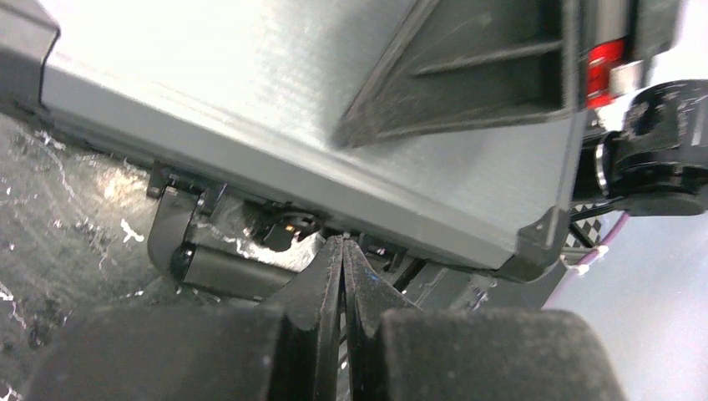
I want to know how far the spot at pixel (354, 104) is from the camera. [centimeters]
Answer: 14.0 centimeters
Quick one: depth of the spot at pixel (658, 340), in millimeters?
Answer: 424 millimeters
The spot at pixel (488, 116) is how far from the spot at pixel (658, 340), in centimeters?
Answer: 47.7 centimeters
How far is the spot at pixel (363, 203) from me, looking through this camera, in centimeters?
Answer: 16.8 centimeters
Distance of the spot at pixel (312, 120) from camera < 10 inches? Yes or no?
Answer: yes
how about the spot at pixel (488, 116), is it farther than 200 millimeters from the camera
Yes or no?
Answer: no
